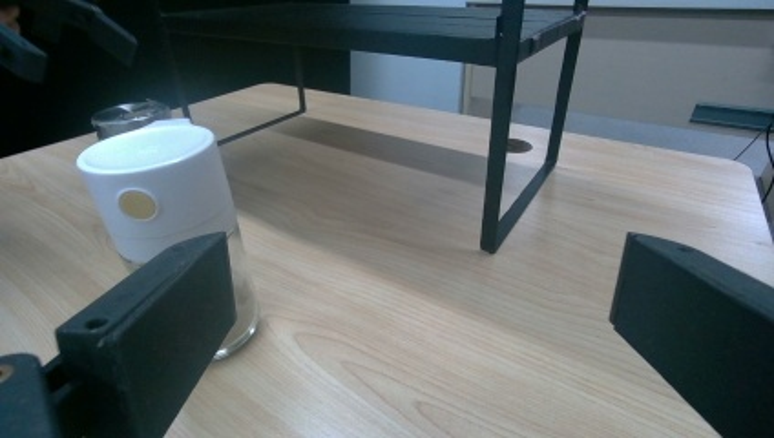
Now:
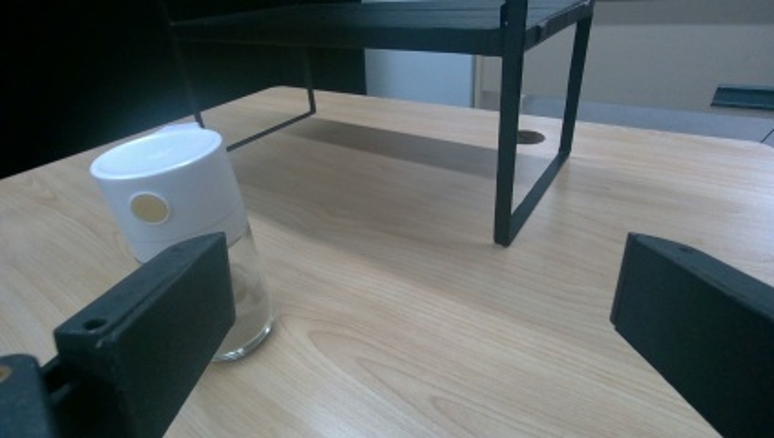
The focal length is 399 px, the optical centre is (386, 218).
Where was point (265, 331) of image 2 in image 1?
[250, 331]
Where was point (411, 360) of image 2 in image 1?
[396, 364]
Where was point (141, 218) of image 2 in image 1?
[129, 214]
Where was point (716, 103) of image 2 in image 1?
[694, 119]
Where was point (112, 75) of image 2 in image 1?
[96, 64]
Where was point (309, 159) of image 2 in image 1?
[298, 159]
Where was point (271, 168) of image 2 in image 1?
[259, 166]
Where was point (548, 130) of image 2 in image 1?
[535, 139]
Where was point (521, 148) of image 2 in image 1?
[509, 156]
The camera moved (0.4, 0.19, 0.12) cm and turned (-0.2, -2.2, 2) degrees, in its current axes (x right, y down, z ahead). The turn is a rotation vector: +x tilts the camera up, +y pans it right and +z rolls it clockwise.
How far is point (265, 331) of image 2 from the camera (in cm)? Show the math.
In image 1: (250, 331)
Lens distortion: small
Without the rotation = (250, 331) rotated by (0.2, 2.2, -2) degrees = (271, 333)
Shift in x = 271 - 265 = 6 px, too small to triangulate
Estimated depth ≈ 29.7 cm
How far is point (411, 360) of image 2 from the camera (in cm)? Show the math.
In image 1: (396, 364)
Lens distortion: small
Without the rotation = (396, 364) rotated by (0.2, 2.2, -2) degrees = (416, 362)
Shift in x = 416 - 411 = 5 px, too small to triangulate
Estimated depth ≈ 28.1 cm
